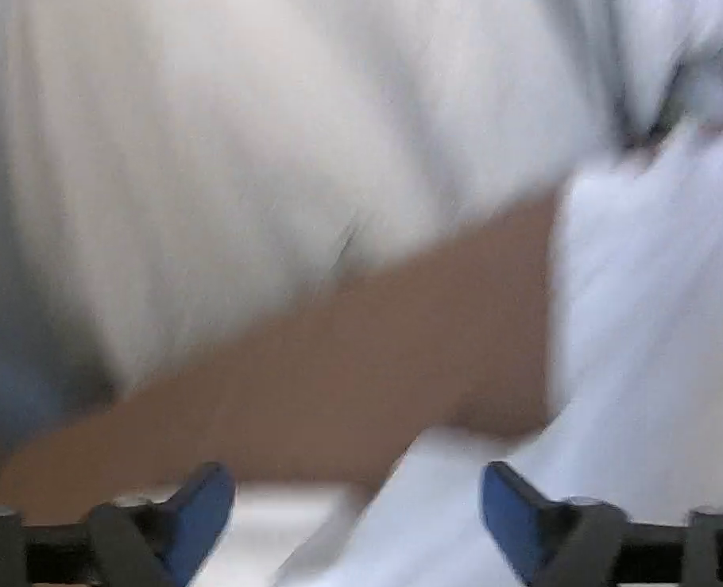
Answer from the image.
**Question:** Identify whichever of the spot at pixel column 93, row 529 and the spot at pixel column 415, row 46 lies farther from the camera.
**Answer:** The spot at pixel column 415, row 46.

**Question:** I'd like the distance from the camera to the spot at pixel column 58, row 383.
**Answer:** ~101.4 centimetres.

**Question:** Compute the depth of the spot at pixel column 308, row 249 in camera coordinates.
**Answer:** ~86.7 centimetres.

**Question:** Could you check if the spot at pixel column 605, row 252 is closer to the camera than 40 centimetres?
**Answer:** No.

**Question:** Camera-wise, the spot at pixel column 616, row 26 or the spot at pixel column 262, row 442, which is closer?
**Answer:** The spot at pixel column 262, row 442.

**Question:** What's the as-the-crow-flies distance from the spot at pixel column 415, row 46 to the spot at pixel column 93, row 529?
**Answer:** ~81.9 centimetres.

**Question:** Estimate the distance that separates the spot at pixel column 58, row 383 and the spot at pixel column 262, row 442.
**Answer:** ~70.5 centimetres.

